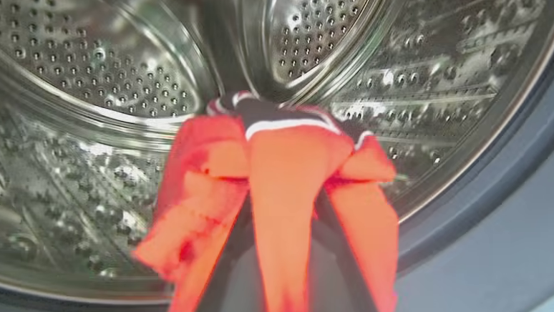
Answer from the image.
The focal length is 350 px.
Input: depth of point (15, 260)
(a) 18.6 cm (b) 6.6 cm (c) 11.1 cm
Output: a
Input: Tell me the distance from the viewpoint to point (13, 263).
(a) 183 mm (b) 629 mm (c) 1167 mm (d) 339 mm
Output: a
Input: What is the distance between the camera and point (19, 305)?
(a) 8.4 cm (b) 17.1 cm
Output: b
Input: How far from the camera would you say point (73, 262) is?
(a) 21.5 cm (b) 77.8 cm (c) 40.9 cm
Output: a
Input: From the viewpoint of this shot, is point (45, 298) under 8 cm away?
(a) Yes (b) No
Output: b
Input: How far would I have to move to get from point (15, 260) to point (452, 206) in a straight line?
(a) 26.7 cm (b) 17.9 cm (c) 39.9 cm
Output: a
